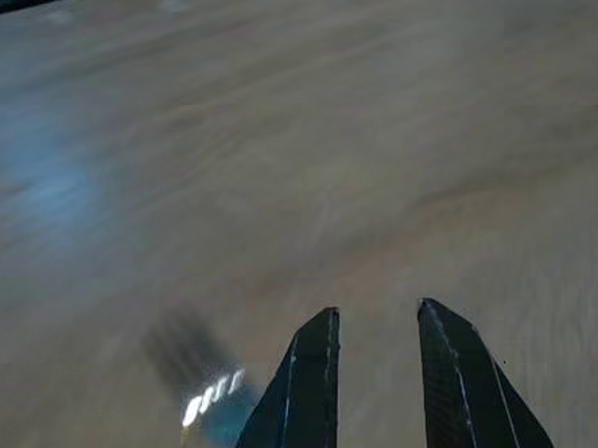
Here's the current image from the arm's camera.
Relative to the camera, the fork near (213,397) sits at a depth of 0.196 m.
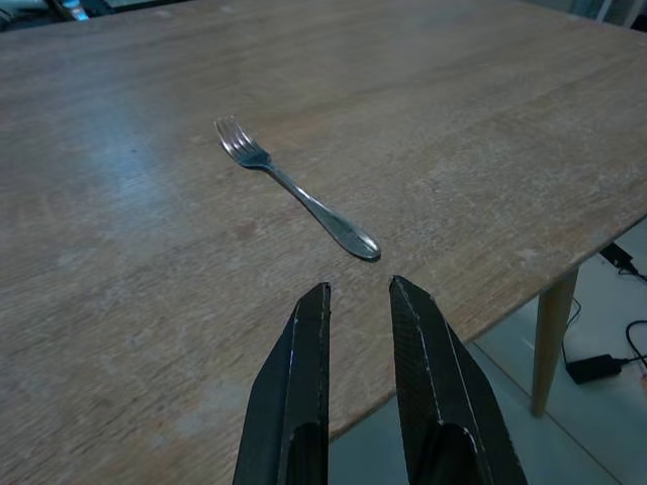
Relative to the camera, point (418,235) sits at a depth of 0.219 m.
